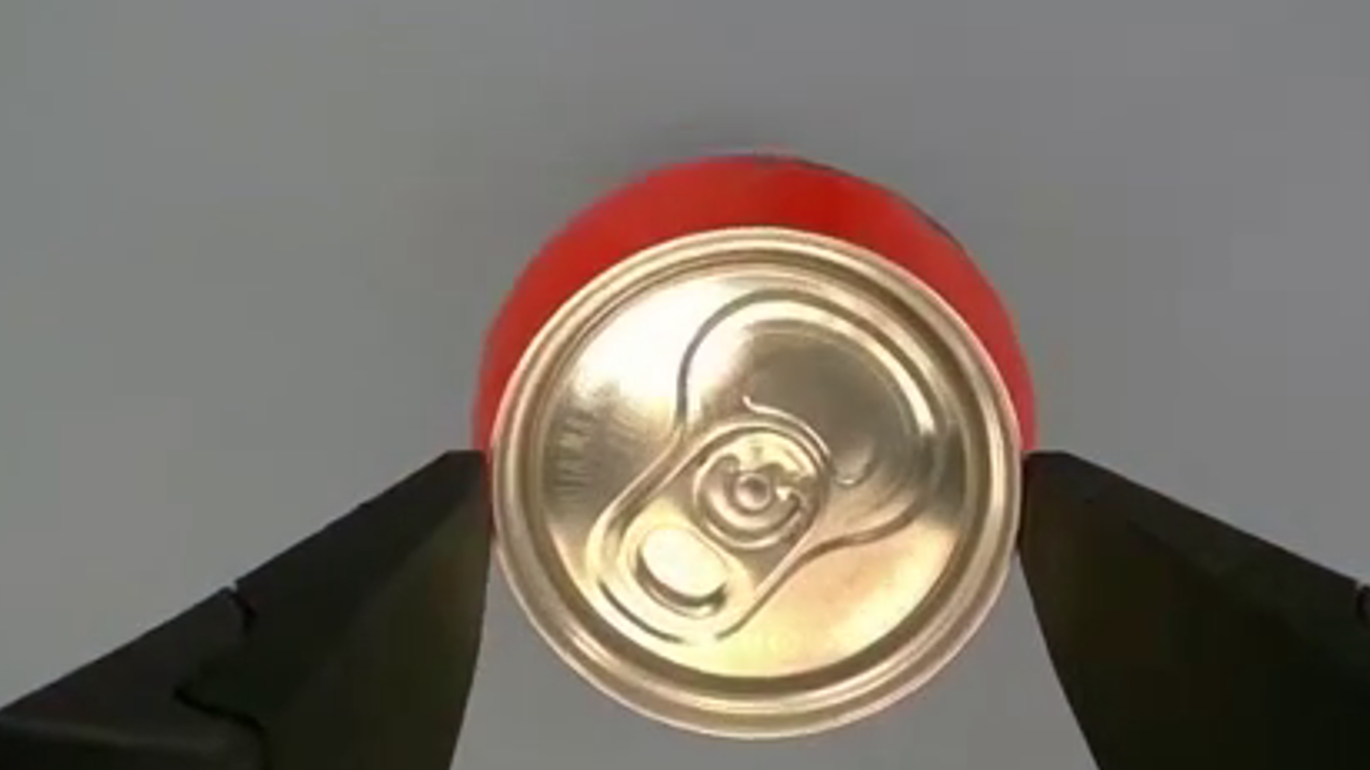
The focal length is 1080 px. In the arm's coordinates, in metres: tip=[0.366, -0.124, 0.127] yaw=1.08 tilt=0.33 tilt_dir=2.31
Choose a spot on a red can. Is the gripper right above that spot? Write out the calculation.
Red can: pixel (755, 488)
Where the gripper would land: (738, 482)
Gap right in the image ≈ 0.002 m
Gap up in the image ≈ -0.001 m
Image right, in the arm's axes = (cos(yaw), sin(yaw)) = (cos(1.08), sin(1.08)) = (0.471, 0.882)
Image up, in the arm's axes = (-sin(yaw), cos(yaw)) = (-0.882, 0.471)
Move = gap right · image right + gap up · image up = 0.002 · (0.471, 0.882) + (-0.001) · (-0.882, 0.471) = (0.002, 0.001) m
Goal = tip + move = (0.366, -0.124) + (0.002, 0.001) = (0.368, -0.123) m
Length of the move = √(0.002² + 0.001²) = 0.002 m
Lined up (within 0.02 m)? 0.002 < 0.02, so yes
